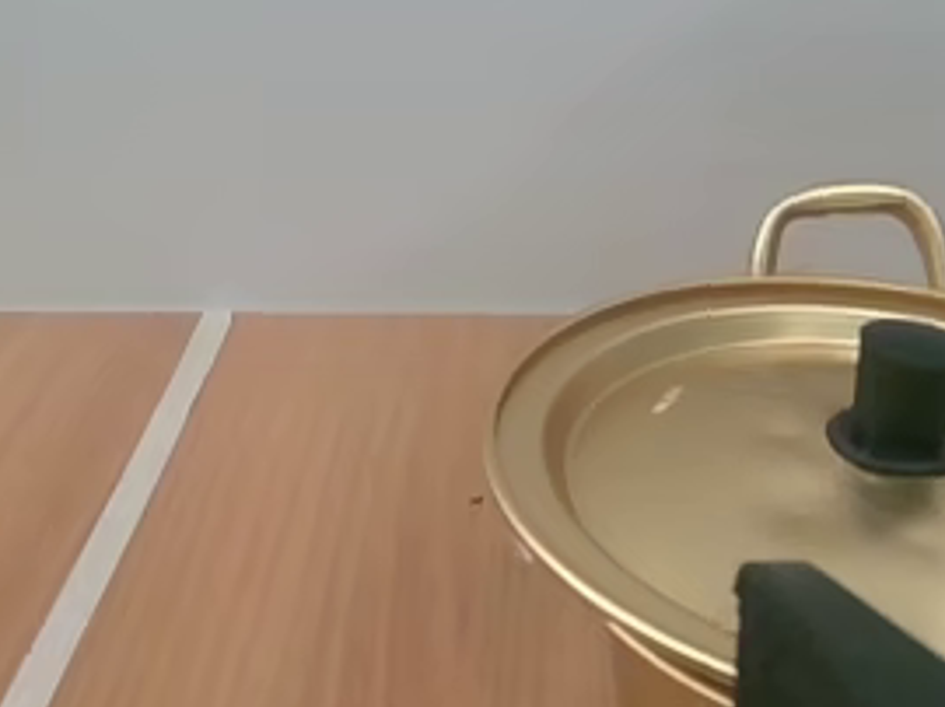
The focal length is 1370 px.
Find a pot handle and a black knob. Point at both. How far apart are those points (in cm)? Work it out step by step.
Pot handle: at (841, 197), depth ≈ 36.6 cm
Black knob: at (911, 379), depth ≈ 27.1 cm
Offset across the image ≈ 4.7 cm
Depth offset = 36.6 - 27.1 = 9.5 cm
Straight-line distance = sqrt(offset across the image^2 + depth offset^2) = sqrt(4.7^2 + 9.5^2) = 10.6 cm
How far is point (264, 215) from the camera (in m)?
0.493
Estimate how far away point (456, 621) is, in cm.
35.7
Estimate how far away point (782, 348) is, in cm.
33.6
